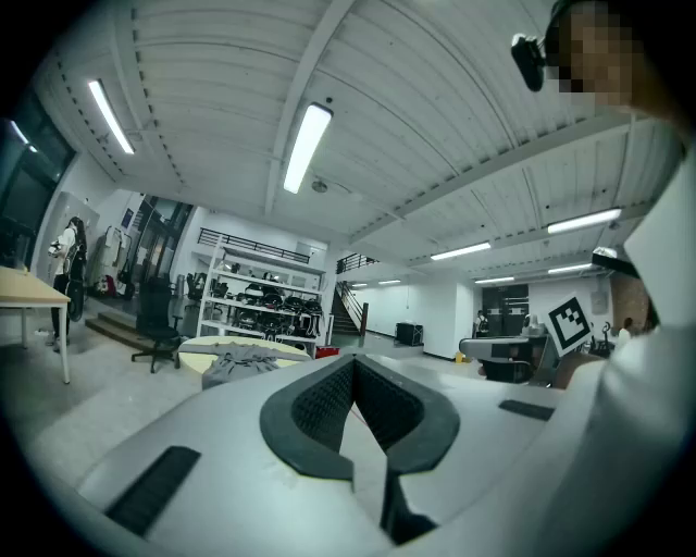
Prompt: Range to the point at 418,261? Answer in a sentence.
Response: I'd say 4.31 m.

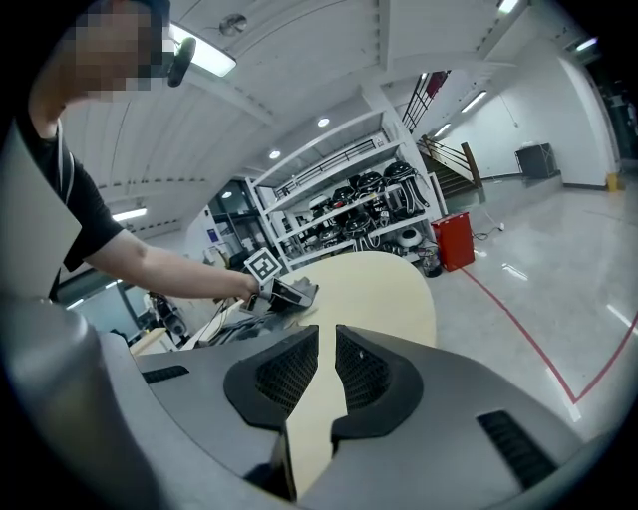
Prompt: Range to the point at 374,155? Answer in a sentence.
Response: I'd say 1.45 m.

